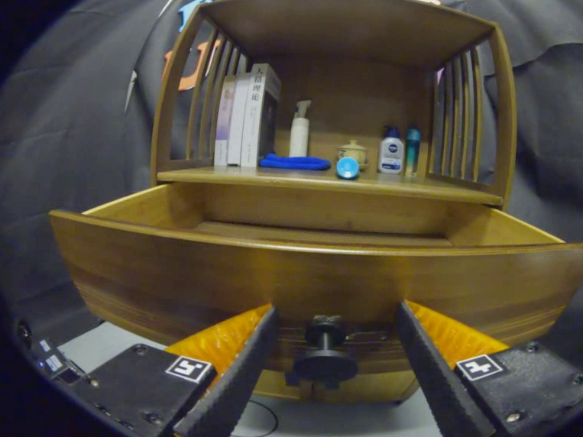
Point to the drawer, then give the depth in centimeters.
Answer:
[316, 276], 13.9 centimeters

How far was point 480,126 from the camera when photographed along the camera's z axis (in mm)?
315

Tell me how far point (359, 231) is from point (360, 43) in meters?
0.517

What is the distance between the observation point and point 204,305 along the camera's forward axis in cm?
15.9

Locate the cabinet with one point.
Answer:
[339,24]

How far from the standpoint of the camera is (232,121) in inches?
19.39

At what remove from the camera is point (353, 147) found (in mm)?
539

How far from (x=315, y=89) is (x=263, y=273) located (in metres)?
0.626

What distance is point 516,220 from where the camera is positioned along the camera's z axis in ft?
0.681

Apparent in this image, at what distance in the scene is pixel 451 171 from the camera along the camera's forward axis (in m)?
0.439

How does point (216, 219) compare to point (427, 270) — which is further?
point (216, 219)

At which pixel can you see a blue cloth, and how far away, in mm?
(295,162), 512 mm

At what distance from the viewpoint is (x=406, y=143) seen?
565 millimetres

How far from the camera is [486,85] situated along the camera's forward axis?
665 millimetres

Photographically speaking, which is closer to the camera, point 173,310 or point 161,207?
point 173,310

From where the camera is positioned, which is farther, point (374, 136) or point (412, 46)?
point (374, 136)

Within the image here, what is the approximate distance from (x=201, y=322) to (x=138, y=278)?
0.210 feet

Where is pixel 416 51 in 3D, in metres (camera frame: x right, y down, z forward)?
(0.277, -0.474, 0.405)

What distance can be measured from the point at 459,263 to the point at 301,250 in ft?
0.321

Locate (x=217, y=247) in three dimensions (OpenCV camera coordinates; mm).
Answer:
(-45, 20, 142)

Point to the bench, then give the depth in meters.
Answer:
(331, 180), 0.316 meters
